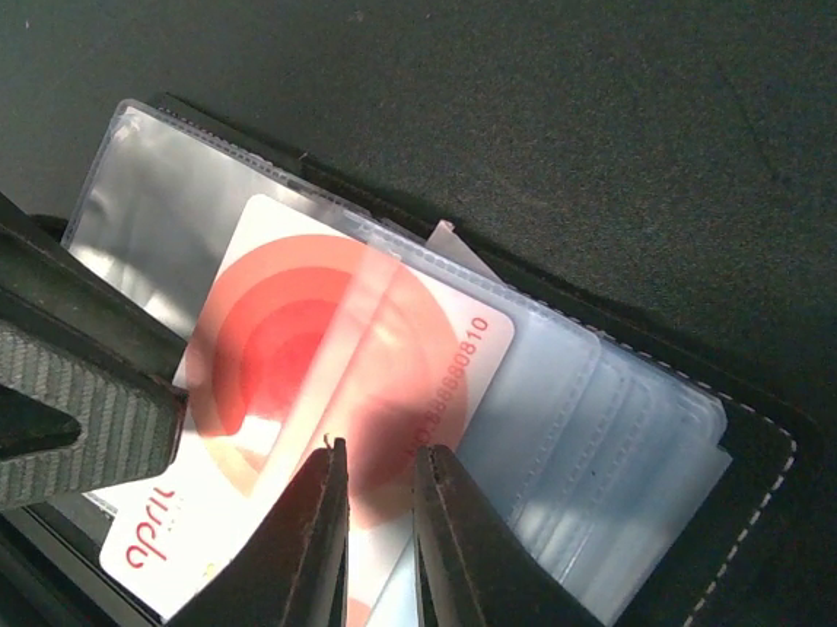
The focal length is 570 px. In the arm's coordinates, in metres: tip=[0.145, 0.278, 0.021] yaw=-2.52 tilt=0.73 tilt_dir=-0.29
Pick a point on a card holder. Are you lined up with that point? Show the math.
Card holder: at (702, 576)
Where the gripper would land, going straight down: (384, 476)
Offset right in the picture ≈ 0.046 m
Offset up in the picture ≈ -0.012 m
Picture right, in the arm's axes = (cos(yaw), sin(yaw)) = (cos(-2.52), sin(-2.52)) = (-0.813, -0.582)
Picture up, in the arm's axes = (-sin(yaw), cos(yaw)) = (0.582, -0.813)
Move = offset right × picture right + offset up × picture up = 0.046 × (-0.813, -0.582) + (-0.012) × (0.582, -0.813) = (-0.044, -0.017) m
Goal = tip + move = (0.145, 0.278) + (-0.044, -0.017) = (0.101, 0.261) m
Length of the move = √((-0.044)² + (-0.017)²) = 0.047 m
Lined up (within 0.02 m)? 0.047 ≥ 0.02, so no
